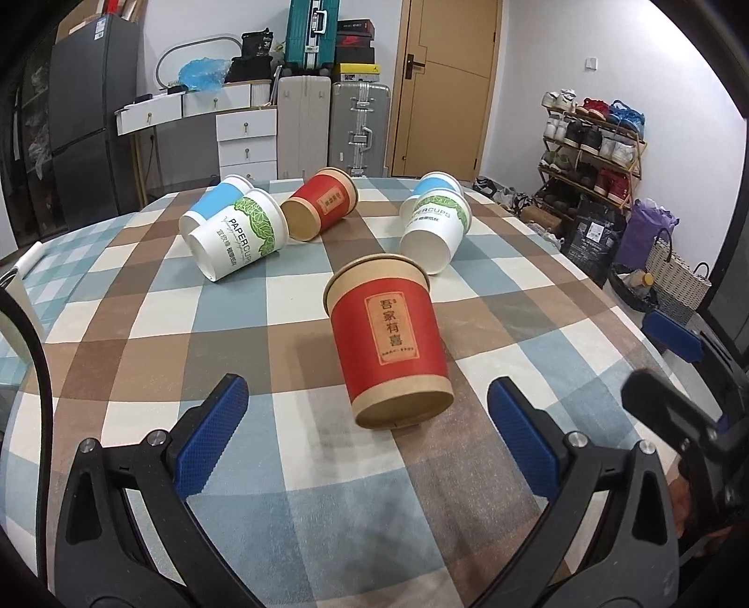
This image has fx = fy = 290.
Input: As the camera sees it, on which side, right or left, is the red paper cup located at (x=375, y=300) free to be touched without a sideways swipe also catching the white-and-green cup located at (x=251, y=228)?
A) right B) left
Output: A)
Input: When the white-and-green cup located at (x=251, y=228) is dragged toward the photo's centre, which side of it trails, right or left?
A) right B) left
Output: B)
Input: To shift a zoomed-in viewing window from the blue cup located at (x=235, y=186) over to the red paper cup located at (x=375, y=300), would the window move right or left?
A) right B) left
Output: A)
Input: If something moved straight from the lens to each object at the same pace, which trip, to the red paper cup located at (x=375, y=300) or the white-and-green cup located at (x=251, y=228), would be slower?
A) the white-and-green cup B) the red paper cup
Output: A)
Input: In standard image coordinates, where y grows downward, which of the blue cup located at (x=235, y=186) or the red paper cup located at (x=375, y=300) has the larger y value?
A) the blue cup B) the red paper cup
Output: B)
